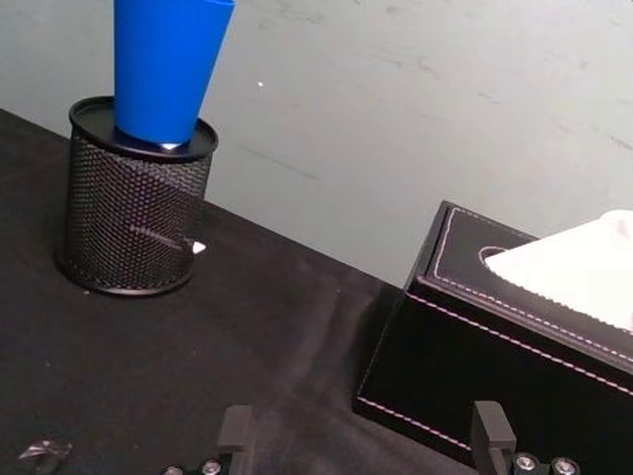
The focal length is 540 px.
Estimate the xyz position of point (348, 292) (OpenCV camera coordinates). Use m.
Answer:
(0.024, 0.041, 0.407)

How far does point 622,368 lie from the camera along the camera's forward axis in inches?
9.60

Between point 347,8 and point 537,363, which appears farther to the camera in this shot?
point 347,8

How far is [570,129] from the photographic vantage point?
590 millimetres

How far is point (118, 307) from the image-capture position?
1.055 feet

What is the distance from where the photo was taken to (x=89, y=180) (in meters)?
0.297

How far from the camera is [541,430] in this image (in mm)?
268

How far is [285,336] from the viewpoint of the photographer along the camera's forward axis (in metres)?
0.344

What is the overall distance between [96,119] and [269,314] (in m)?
0.158

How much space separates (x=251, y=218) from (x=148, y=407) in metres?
0.525

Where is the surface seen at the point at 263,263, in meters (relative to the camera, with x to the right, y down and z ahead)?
(-0.040, 0.020, 0.410)

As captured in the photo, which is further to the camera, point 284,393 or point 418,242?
point 418,242

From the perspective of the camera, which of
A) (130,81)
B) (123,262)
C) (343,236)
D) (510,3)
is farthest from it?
(343,236)

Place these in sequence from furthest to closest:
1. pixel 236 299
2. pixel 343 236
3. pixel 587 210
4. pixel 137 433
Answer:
pixel 343 236
pixel 587 210
pixel 236 299
pixel 137 433

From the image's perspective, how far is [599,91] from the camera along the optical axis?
56.7cm

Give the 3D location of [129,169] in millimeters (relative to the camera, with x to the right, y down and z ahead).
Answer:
(-99, -36, 288)

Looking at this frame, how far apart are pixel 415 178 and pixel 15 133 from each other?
0.436 metres

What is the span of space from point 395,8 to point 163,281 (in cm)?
43.5

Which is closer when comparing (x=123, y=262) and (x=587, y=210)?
(x=123, y=262)

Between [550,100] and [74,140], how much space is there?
49.4cm

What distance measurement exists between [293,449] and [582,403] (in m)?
0.143

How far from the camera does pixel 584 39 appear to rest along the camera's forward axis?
555 millimetres

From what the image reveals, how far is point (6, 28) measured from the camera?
2.675 feet
